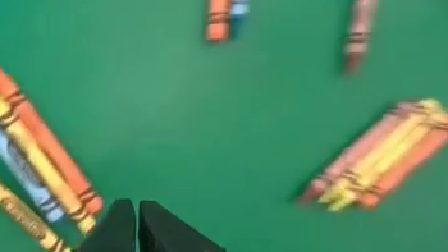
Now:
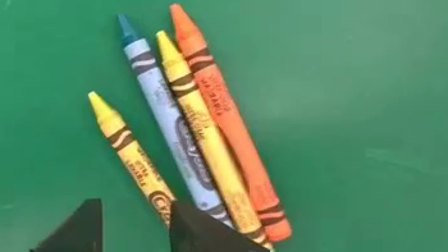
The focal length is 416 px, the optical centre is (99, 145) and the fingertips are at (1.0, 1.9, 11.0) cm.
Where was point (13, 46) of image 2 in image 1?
out of view
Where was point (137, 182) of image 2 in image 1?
out of view
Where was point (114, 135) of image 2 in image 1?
out of view
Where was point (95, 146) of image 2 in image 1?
out of view
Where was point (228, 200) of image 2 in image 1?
[55, 192]
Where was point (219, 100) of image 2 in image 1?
[35, 124]
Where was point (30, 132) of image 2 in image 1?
out of view
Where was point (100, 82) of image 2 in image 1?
out of view
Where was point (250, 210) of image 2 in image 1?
[72, 196]
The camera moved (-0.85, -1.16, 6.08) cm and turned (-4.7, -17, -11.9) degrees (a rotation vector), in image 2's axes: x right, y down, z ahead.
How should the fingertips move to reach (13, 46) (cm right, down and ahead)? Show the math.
In image 1: out of view, so can't triangulate
Estimated depth: about 16.2 cm
Right of the camera = (x - centre x) * depth / focal length = (13 - 99) * 16.2 / 416 = -3.3 cm
Down from the camera = (y - centre y) * depth / focal length = (46 - 145) * 16.2 / 416 = -3.9 cm
From the fingertips = (right, down, depth) - fingertips = (-3.3, -3.9, 16.2) - (1.0, 1.9, 11.0) = (-4.3, -5.8, 5.2) cm
Is that point where the fingertips would close? no
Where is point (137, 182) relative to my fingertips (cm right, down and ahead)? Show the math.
In image 1: out of view, so can't triangulate
Estimated depth: about 15.4 cm
Right of the camera = (x - centre x) * depth / focal length = (137 - 99) * 15.4 / 416 = 1.4 cm
Down from the camera = (y - centre y) * depth / focal length = (182 - 145) * 15.4 / 416 = 1.4 cm
From the fingertips = (right, down, depth) - fingertips = (1.4, 1.4, 15.4) - (1.0, 1.9, 11.0) = (0.4, -0.5, 4.4) cm
Is that point where the fingertips would close? no
